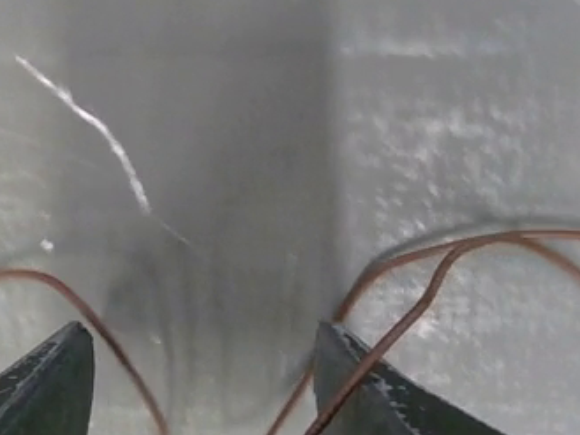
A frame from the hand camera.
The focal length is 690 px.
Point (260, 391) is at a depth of 6.3 in.
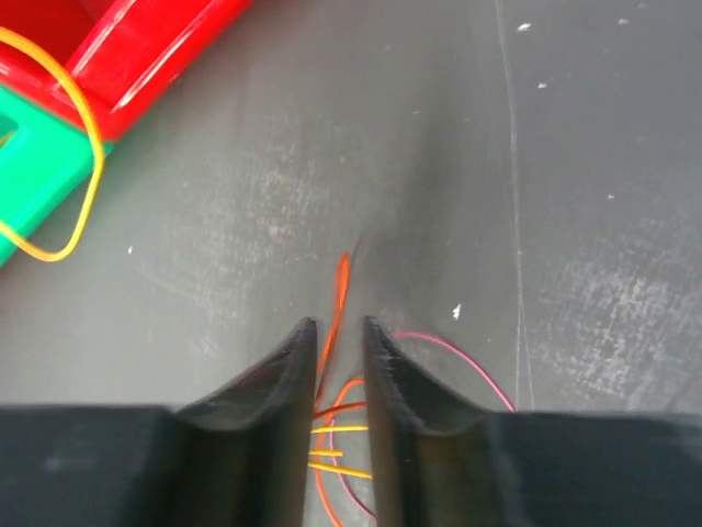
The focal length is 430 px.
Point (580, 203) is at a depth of 6.0 in.
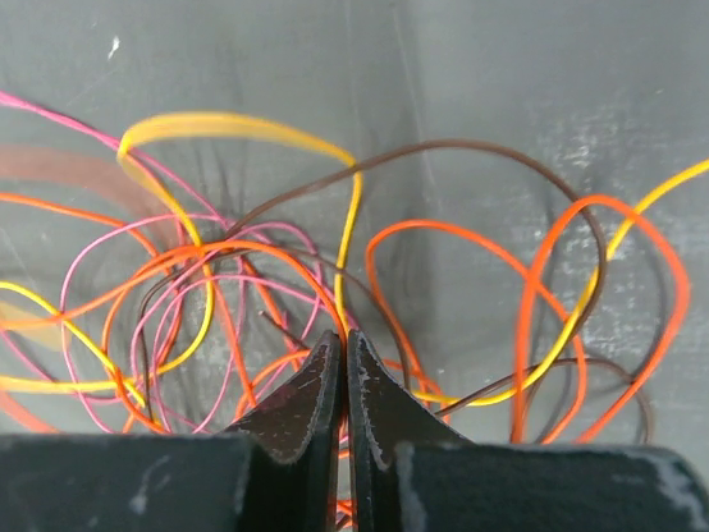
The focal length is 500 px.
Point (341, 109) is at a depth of 5.8 in.
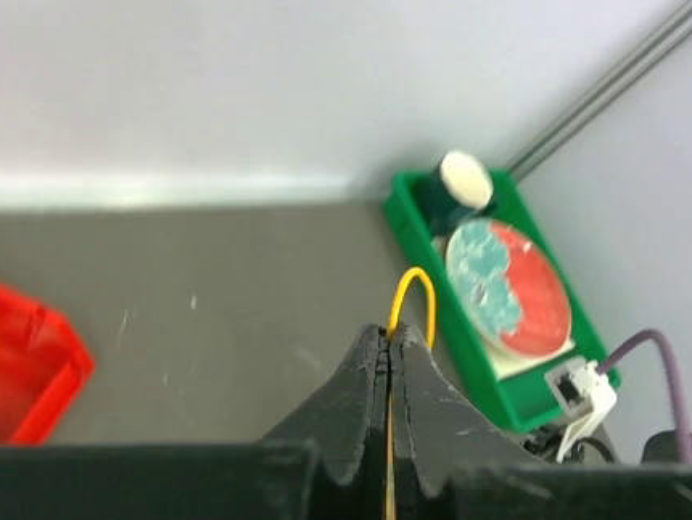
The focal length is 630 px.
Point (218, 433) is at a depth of 24.1 in.
